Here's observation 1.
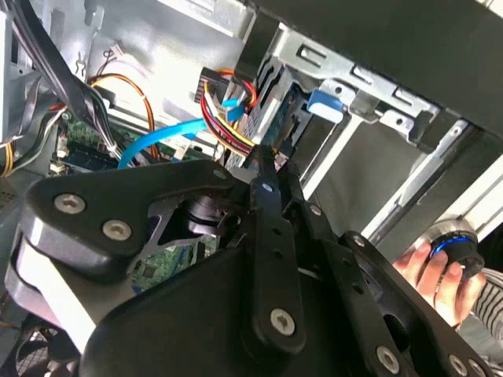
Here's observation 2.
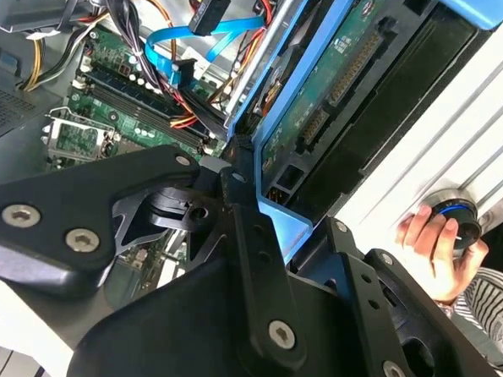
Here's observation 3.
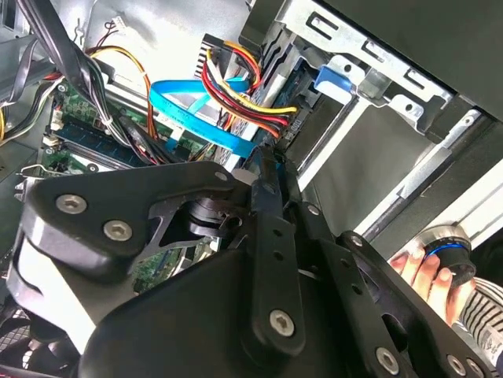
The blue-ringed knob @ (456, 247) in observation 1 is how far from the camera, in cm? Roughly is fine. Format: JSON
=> {"value_cm": 38}
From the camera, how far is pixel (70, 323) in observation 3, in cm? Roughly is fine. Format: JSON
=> {"value_cm": 6}
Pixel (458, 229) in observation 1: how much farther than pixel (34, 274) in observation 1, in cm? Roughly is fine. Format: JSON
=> {"value_cm": 32}
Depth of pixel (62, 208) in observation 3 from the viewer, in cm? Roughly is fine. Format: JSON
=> {"value_cm": 7}
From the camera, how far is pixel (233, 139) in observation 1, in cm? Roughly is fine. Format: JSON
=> {"value_cm": 16}
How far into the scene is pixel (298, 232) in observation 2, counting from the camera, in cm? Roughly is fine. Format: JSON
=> {"value_cm": 13}
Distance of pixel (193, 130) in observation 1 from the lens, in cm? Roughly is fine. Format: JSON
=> {"value_cm": 21}
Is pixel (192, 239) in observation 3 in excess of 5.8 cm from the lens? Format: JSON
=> {"value": true}
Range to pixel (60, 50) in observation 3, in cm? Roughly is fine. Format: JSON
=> {"value_cm": 16}
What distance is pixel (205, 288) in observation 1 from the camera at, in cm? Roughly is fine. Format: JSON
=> {"value_cm": 7}
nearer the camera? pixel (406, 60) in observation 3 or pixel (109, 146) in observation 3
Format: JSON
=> {"value": "pixel (406, 60) in observation 3"}
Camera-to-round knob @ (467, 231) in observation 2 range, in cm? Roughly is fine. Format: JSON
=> {"value_cm": 41}
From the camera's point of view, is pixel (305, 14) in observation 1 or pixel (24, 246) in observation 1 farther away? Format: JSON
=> {"value": "pixel (305, 14) in observation 1"}
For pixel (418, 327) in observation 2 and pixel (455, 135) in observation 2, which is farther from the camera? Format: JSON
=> {"value": "pixel (455, 135) in observation 2"}
